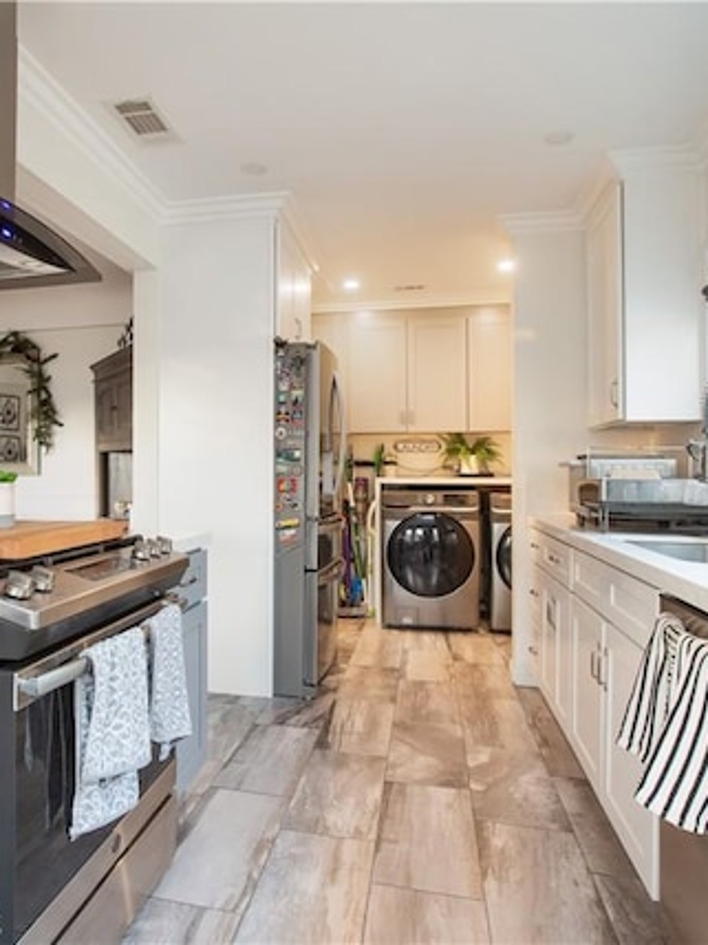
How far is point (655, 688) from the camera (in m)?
1.35
